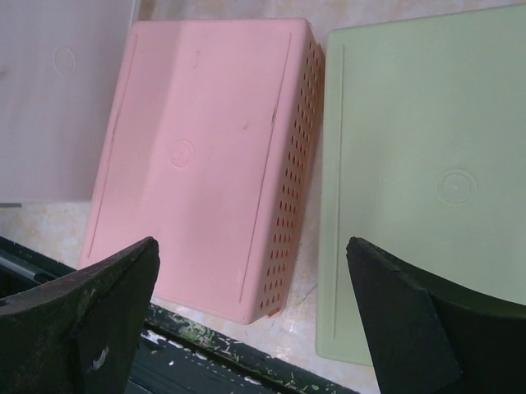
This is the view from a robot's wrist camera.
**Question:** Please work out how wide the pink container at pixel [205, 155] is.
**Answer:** About 0.214 m across.

